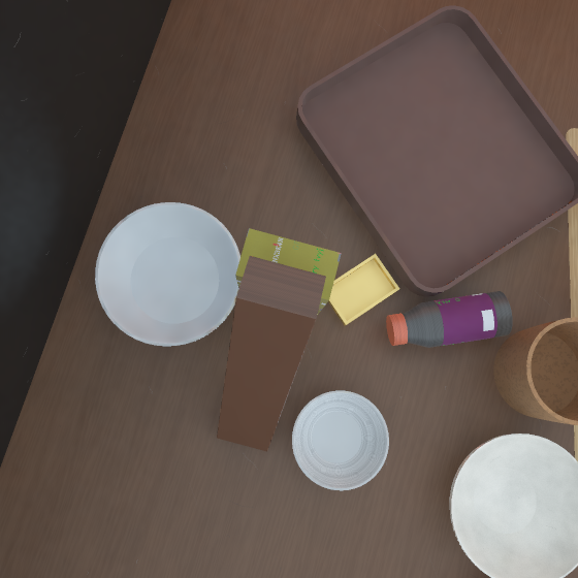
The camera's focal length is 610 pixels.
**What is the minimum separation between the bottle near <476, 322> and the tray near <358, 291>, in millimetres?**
About 17 mm.

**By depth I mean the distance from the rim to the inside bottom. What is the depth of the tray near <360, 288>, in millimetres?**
About 8 mm.

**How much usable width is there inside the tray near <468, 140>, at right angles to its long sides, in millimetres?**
About 210 mm.

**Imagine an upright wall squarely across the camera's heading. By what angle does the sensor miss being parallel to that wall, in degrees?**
About 81°.

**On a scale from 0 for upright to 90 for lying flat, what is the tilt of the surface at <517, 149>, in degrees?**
About 90°.

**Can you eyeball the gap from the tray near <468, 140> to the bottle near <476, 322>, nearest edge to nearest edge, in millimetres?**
About 7 mm.

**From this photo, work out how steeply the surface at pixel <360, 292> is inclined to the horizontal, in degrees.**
About 0°.

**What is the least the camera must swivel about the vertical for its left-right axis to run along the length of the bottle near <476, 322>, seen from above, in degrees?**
About 9°.

